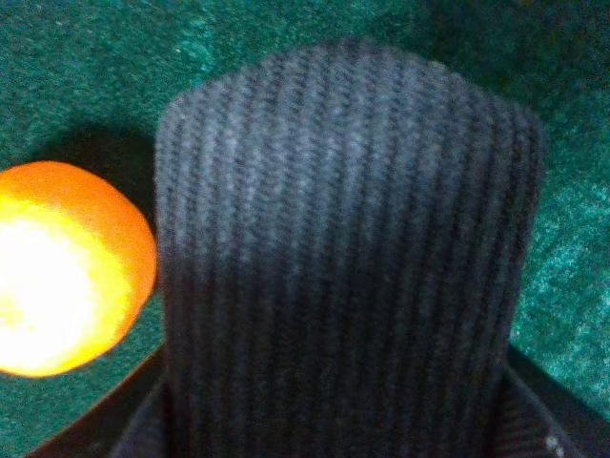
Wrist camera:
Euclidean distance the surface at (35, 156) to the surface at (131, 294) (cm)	7.2
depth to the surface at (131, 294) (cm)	17.0
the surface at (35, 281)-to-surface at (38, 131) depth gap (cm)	5.2
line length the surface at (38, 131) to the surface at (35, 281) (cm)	7.4
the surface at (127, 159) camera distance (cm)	20.3
